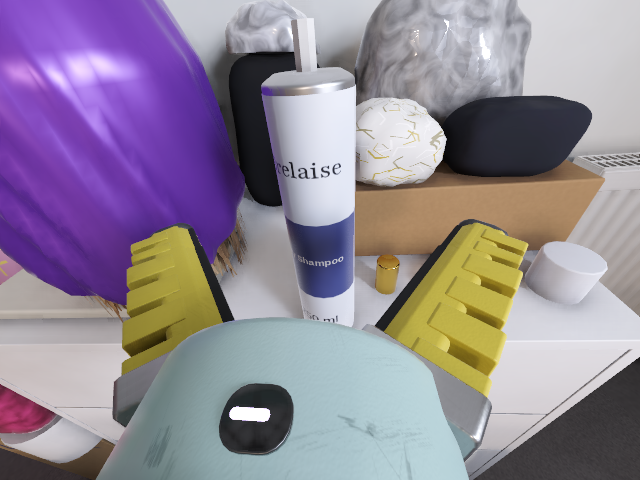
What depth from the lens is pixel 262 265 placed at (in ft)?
1.145

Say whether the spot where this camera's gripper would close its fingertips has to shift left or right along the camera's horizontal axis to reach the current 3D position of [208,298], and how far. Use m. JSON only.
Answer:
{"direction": "left", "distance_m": 0.034}

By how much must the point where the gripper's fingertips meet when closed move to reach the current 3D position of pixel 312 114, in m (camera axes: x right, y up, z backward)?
(-0.004, 0.067, -0.007)

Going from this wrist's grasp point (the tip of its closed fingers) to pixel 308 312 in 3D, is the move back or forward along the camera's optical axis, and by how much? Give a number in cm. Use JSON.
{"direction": "forward", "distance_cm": 11.5}

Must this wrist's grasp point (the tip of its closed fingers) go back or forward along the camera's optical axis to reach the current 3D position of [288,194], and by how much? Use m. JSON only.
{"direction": "forward", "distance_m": 0.041}

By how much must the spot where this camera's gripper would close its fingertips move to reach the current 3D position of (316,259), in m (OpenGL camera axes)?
(-0.003, -0.010, -0.066)

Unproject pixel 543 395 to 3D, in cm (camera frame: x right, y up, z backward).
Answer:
(27.4, -19.1, -30.7)

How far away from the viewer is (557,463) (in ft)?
2.519

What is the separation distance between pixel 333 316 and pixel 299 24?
203mm

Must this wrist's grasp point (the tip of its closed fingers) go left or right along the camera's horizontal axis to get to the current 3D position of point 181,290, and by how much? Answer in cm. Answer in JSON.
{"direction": "left", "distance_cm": 4.3}

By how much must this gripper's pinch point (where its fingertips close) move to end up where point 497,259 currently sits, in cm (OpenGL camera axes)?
(5.8, -0.2, 3.7)

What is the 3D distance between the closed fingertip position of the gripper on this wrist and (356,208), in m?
0.192

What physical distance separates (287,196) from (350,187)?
0.135 ft

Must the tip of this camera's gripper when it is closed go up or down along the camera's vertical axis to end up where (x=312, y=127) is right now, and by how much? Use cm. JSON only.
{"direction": "up", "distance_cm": 6.2}

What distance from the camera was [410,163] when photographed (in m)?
0.263

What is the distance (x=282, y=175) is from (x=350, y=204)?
49 mm

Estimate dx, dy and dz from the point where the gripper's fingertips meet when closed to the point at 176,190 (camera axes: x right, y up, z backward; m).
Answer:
(-0.122, 0.046, -0.094)

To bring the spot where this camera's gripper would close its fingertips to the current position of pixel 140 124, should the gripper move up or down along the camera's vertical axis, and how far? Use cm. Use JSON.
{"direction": "up", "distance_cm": 8.6}

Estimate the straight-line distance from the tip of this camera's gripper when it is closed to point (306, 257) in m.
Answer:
0.069

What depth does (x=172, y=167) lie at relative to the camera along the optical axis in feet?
0.666
